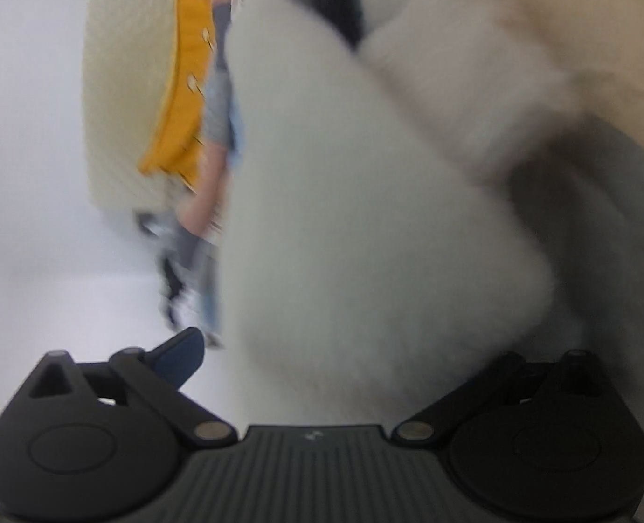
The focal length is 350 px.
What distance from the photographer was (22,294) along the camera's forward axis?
50.06 inches

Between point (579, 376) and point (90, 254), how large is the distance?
1865mm

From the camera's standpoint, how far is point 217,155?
742mm

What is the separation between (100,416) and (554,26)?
0.175m

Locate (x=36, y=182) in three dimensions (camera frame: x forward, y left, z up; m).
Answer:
(1.110, 1.260, 0.335)

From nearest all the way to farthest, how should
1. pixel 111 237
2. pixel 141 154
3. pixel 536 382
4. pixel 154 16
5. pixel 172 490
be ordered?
pixel 172 490, pixel 536 382, pixel 154 16, pixel 141 154, pixel 111 237

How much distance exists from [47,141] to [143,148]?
0.476 m

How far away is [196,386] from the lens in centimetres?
131.3

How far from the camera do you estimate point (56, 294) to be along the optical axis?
137.7cm

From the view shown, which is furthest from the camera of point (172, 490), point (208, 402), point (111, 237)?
point (111, 237)

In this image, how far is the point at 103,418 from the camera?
0.053m

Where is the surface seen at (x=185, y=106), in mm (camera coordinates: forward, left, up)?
(918, 416, 469)

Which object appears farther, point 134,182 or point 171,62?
point 134,182

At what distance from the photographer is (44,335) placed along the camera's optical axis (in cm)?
118.8

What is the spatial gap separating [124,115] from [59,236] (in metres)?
0.759

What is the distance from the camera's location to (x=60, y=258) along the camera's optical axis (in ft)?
4.588

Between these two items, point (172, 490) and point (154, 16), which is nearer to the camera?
point (172, 490)

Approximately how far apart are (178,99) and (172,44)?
21.1 cm

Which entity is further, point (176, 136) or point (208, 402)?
point (208, 402)

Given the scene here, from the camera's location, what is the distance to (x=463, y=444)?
51mm

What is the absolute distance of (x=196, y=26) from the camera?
75.7 cm

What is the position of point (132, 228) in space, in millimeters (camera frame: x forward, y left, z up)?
(1464, 902, 152)

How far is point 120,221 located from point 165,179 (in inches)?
15.88
